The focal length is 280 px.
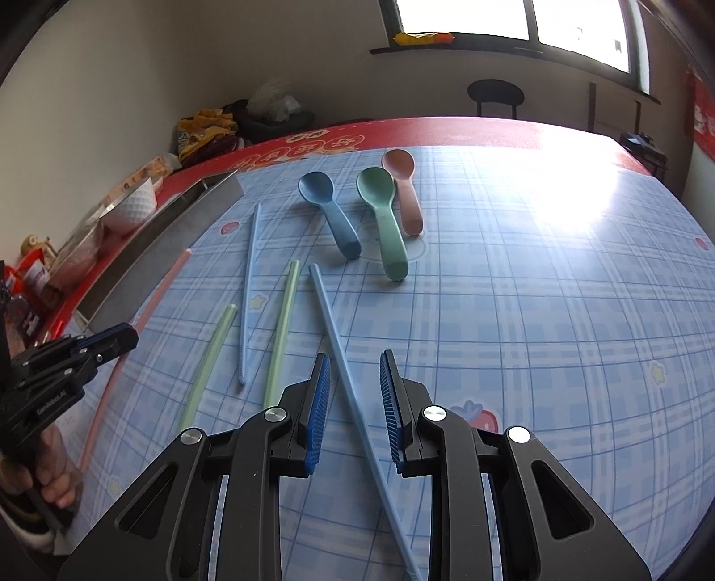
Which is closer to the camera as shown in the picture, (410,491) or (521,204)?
(410,491)

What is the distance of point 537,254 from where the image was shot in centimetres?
16.8

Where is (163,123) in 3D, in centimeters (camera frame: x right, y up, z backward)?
(-75.7, 69.5, -74.3)

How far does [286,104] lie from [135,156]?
2.039ft

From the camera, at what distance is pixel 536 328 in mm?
132

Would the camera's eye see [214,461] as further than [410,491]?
No

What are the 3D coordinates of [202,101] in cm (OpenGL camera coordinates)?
(-69.9, 90.9, -90.3)

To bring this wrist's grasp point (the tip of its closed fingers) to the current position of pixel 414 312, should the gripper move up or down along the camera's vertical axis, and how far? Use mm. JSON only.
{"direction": "up", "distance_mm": 28}

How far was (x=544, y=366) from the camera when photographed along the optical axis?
0.382ft

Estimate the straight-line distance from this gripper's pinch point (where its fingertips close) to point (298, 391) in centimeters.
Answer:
4.1

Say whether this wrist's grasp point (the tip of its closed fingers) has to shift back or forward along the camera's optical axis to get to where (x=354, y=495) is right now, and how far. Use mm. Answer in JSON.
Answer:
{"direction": "back", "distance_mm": 30}

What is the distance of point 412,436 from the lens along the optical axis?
71 millimetres

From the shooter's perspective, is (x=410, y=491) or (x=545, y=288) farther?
(x=545, y=288)

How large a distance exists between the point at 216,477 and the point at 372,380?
0.298 ft

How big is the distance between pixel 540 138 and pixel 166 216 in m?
0.599

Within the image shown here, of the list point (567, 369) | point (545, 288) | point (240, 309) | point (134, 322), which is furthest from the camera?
point (134, 322)

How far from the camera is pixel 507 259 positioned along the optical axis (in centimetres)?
17.1

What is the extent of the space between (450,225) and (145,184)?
560 millimetres

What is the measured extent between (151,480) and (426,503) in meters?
0.103

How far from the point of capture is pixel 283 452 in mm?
67

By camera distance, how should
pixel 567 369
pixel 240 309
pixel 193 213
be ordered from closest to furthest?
1. pixel 567 369
2. pixel 240 309
3. pixel 193 213

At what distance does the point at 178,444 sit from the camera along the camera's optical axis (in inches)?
2.38

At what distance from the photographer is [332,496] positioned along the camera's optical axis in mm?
100

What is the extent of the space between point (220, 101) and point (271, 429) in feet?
4.983

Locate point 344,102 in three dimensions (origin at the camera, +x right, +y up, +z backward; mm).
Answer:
(-38, 883, -1028)

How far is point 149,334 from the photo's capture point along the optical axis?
0.654 ft

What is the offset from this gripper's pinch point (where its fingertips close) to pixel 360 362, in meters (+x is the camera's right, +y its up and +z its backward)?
(0.003, 0.001, -0.016)
